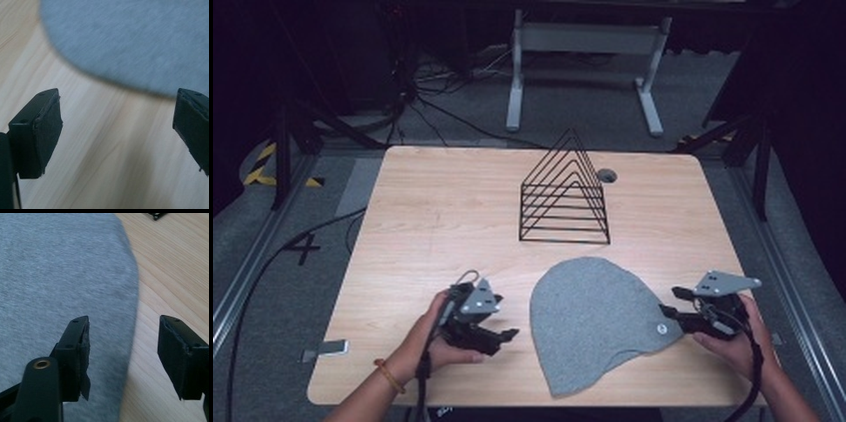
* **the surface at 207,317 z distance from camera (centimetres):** 16
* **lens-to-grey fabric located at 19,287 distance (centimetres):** 16
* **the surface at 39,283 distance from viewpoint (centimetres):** 16
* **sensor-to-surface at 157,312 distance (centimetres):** 16
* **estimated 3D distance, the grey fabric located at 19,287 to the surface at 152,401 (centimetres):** 13
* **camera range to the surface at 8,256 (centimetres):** 17
